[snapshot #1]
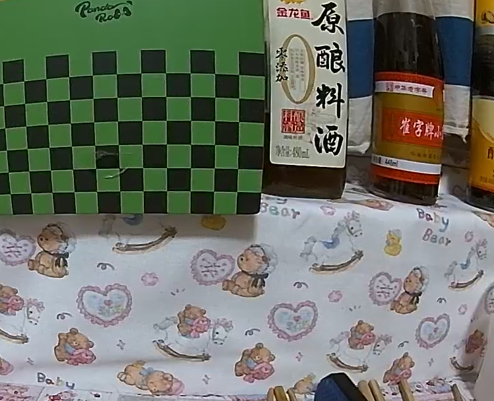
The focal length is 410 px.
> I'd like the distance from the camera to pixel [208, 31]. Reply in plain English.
The depth of pixel [208, 31] is 20.8 cm.
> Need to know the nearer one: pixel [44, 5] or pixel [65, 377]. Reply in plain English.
Between pixel [44, 5] and pixel [65, 377], the one that comes first in depth is pixel [44, 5].
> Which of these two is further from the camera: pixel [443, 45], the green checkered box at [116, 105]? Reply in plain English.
Depth comparison of pixel [443, 45] and the green checkered box at [116, 105]: the farther is pixel [443, 45].
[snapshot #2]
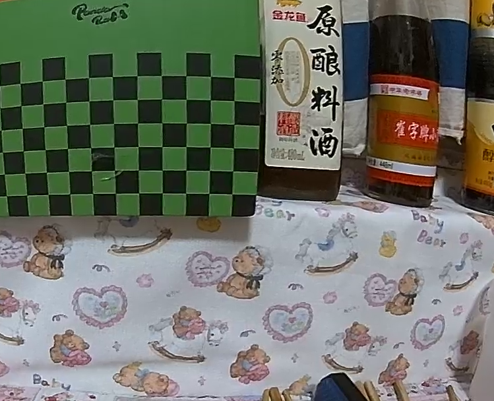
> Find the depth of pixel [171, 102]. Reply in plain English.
In this image, the depth of pixel [171, 102] is roughly 21.3 cm.
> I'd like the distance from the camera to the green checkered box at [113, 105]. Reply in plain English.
The distance from the camera to the green checkered box at [113, 105] is 20.7 cm.
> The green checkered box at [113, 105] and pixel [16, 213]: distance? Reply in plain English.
The vector from the green checkered box at [113, 105] to pixel [16, 213] has a length of 8.6 cm.
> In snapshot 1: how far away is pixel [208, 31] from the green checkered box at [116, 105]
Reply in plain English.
Straight-line distance, the green checkered box at [116, 105] to pixel [208, 31]: 6.4 cm.
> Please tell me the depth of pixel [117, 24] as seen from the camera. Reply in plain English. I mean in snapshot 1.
Measured from the camera, pixel [117, 24] is 19.7 cm away.
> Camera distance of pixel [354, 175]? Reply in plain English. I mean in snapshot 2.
The camera sees pixel [354, 175] at a depth of 37.0 cm.
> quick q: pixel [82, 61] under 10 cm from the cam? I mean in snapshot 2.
no
